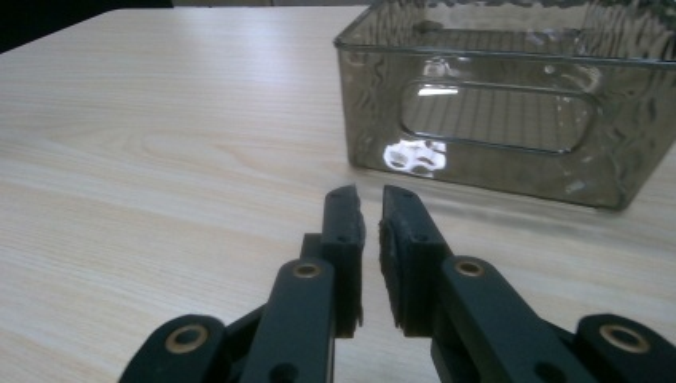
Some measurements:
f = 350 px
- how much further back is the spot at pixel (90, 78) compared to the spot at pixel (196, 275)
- about 7.8 inches
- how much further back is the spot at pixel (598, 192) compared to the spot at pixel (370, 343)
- about 1.2 inches
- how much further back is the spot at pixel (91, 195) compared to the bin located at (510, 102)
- about 2.7 inches
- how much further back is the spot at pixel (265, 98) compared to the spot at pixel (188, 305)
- about 5.6 inches
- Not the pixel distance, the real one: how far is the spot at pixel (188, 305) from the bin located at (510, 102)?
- about 7.0 inches
